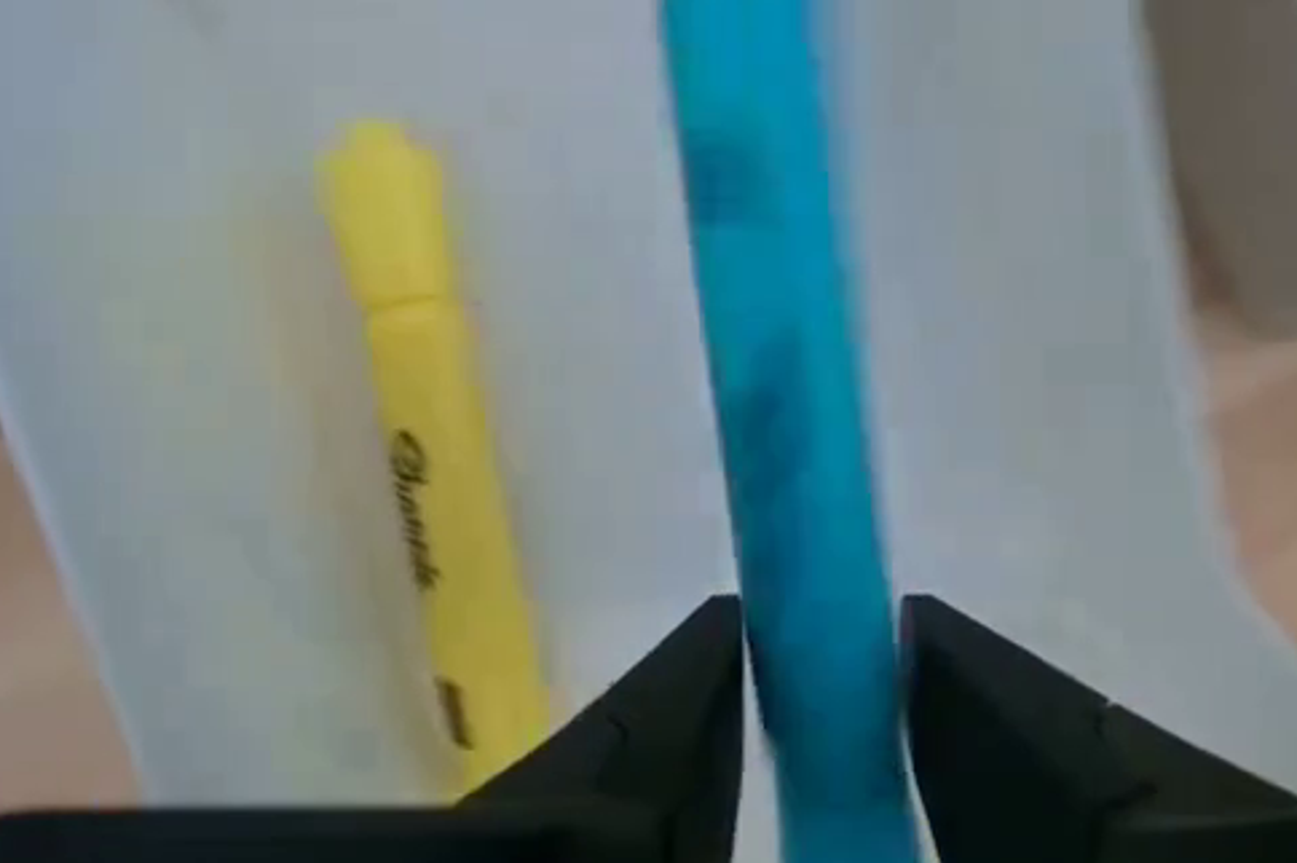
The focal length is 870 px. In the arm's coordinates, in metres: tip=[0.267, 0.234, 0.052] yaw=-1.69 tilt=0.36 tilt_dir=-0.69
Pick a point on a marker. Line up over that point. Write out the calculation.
Marker: at (738, 41)
Where the gripper would land: (829, 641)
Gap right in the picture ≈ -0.015 m
Gap up in the picture ≈ 0.062 m
Picture right, in the arm's axes = (cos(yaw), sin(yaw)) = (cos(-1.69), sin(-1.69)) = (-0.119, -0.993)
Picture up, in the arm's axes = (-sin(yaw), cos(yaw)) = (0.993, -0.119)
Move = gap right × picture right + gap up × picture up = -0.015 × (-0.119, -0.993) + 0.062 × (0.993, -0.119) = (0.063, 0.008) m
New position = tip + move = (0.267, 0.234) + (0.063, 0.008) = (0.330, 0.242) m
Distance to move = √(0.063² + 0.008²) = 0.064 m
Already lined up (within 0.02 m)? 0.064 ≥ 0.02, so no
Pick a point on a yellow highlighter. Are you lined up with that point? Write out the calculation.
Yellow highlighter: at (381, 172)
Where the gripper would land: (829, 641)
Gap right in the picture ≈ -0.059 m
Gap up in the picture ≈ 0.067 m
Picture right, in the arm's axes = (cos(yaw), sin(yaw)) = (cos(-1.69), sin(-1.69)) = (-0.119, -0.993)
Picture up, in the arm's axes = (-sin(yaw), cos(yaw)) = (0.993, -0.119)
Move = gap right × picture right + gap up × picture up = -0.059 × (-0.119, -0.993) + 0.067 × (0.993, -0.119) = (0.074, 0.051) m
New position = tip + move = (0.267, 0.234) + (0.074, 0.051) = (0.341, 0.285) m
Distance to move = √(0.074² + 0.051²) = 0.090 m
Lined up (within 0.02 m)? 0.090 ≥ 0.02, so no
